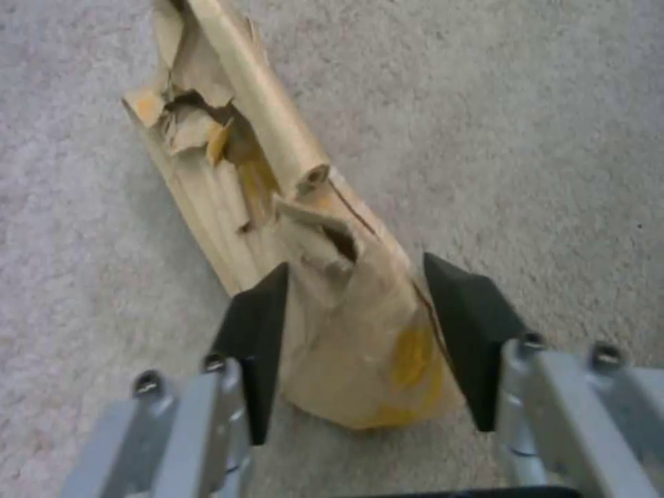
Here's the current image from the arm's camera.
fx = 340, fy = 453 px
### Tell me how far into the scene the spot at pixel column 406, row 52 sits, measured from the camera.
219 mm

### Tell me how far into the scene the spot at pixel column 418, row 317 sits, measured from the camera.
119 mm

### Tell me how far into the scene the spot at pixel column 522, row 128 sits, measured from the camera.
206 mm

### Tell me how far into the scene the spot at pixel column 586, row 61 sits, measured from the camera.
228 mm

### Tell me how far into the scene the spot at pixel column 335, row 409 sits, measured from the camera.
141 mm

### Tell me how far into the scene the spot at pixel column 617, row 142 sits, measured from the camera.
208 mm

